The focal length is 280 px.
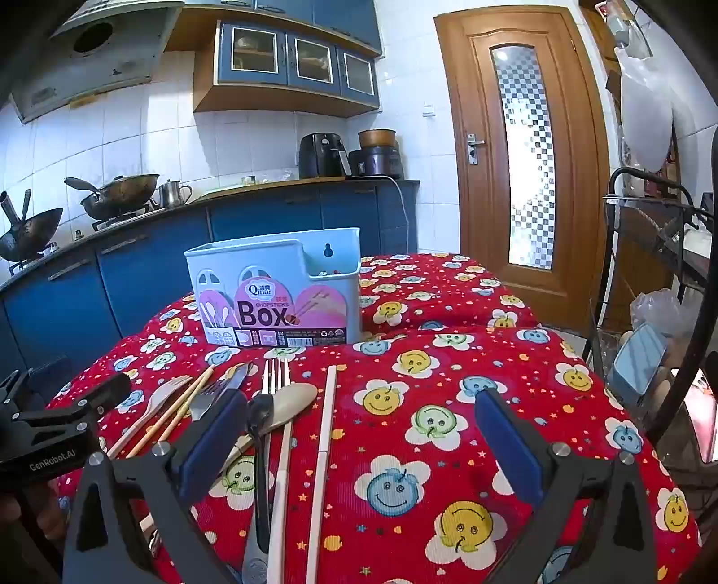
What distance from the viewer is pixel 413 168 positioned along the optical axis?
151.6cm

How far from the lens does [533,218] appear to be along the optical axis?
1.18m

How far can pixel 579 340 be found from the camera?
44.81 inches

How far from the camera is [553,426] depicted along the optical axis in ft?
0.44

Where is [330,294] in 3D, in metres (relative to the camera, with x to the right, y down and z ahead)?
(-0.027, -0.016, 0.257)

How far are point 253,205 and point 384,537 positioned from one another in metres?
0.95

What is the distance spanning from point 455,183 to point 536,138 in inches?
21.94

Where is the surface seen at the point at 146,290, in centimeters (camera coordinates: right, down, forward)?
(-62.0, -6.3, 62.3)

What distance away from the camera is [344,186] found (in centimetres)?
113.0

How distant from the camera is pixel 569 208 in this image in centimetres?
101.8

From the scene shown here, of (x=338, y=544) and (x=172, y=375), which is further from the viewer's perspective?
(x=172, y=375)

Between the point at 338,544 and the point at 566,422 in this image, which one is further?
the point at 566,422

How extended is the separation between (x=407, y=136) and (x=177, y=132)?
130.8 centimetres

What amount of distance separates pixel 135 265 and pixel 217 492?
2.483 ft

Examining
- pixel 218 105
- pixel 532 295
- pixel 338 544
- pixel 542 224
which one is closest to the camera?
pixel 338 544

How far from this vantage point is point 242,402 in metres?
0.10

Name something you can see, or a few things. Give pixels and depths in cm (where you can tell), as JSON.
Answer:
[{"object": "white chopstick", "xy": [326, 431], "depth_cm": 16.0}, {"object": "tablecloth", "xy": [494, 382]}, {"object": "beige spoon", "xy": [292, 404], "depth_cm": 18.1}]

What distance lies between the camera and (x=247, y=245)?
0.24m
